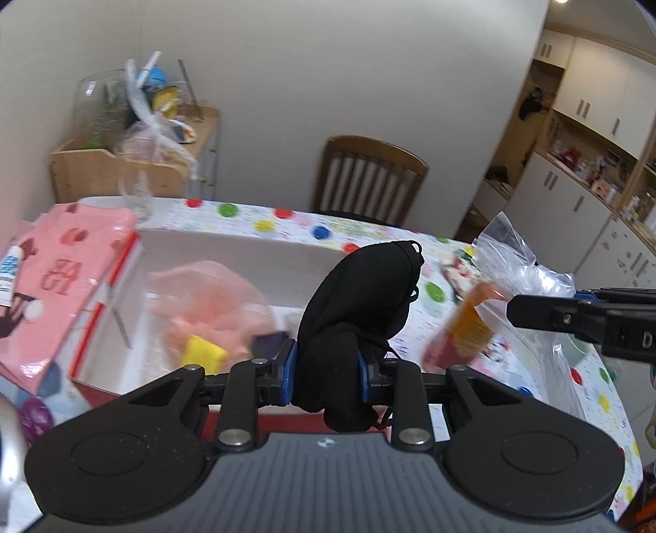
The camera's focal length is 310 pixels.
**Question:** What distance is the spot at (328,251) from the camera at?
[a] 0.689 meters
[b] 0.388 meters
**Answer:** [b]

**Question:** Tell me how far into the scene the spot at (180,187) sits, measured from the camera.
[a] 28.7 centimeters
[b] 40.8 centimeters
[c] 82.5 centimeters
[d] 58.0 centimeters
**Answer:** [d]

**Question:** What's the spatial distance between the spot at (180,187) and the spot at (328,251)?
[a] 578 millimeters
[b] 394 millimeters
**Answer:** [b]

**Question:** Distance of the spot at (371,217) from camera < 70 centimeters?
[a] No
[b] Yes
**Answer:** [a]

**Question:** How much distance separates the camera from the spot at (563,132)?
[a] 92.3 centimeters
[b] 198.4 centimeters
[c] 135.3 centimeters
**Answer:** [b]

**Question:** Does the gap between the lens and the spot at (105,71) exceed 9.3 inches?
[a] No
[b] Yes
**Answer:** [b]

